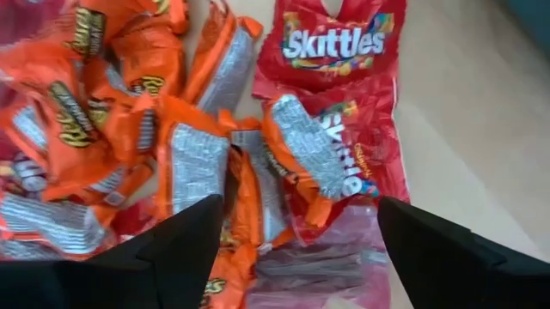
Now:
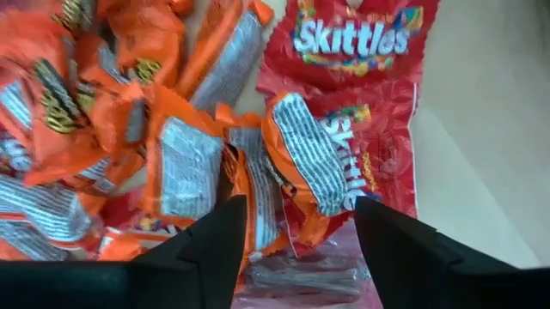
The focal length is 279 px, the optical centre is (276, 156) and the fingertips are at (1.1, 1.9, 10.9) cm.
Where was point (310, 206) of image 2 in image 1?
[312, 191]
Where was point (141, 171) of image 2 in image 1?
[149, 181]
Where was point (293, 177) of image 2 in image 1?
[295, 167]
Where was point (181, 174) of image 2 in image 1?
[191, 176]
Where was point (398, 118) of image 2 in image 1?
[382, 110]
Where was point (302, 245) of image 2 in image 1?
[307, 235]
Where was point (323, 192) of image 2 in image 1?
[323, 177]
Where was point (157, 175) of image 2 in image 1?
[168, 180]
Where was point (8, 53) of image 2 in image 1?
[25, 79]
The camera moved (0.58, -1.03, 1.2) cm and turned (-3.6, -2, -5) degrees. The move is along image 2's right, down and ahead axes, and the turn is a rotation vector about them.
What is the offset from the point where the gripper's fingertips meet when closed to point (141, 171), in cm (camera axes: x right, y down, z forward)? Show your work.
Match in image 1: (149, 181)
Lens distortion: small
Without the rotation = (149, 181) rotated by (3.6, 2, 5) degrees = (160, 153)
Shift in x = 160 - 141 = 19 px
Pixels from centre = 160 - 276 = -116 px
Depth = (focal length × move right - pixels from centre × move ahead) / shift = (279 × 0.58 - (-116) × 1.2) / 19 = (161.82 - (-139.2)) / 19 = 301.02 / 19 = 15.8 cm
Right of the camera = (x - centre x) × depth / focal length = (141 - 276) × 15.8 / 279 = -7.6 cm
Down from the camera = (y - centre y) × depth / focal length = (171 - 156) × 15.8 / 279 = 0.8 cm
From the fingertips = (right, down, depth) - fingertips = (-7.6, 0.8, 15.8) - (1.1, 1.9, 10.9) = (-8.7, -1.1, 4.9) cm
Is that point where the fingertips would close? no
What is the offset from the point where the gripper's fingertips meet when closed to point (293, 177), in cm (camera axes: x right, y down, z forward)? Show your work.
Match in image 1: (295, 167)
Lens distortion: small
Without the rotation = (295, 167) rotated by (3.6, 2, 5) degrees = (305, 152)
Shift in y = 152 - 177 = -25 px
Pixels from centre = 152 - 156 = -4 px
Depth = (focal length × move down - pixels from centre × move ahead) / shift = (279 × (-1.03) - (-4) × 1.2) / (-25) = (-287.37 - (-4.8)) / (-25) = -282.57 / (-25) = 11.3 cm
Right of the camera = (x - centre x) × depth / focal length = (293 - 276) × 11.3 / 279 = 0.7 cm
Down from the camera = (y - centre y) × depth / focal length = (177 - 156) × 11.3 / 279 = 0.9 cm
From the fingertips = (right, down, depth) - fingertips = (0.7, 0.9, 11.3) - (1.1, 1.9, 10.9) = (-0.4, -1.0, 0.4) cm
Is that point where the fingertips would close? maybe
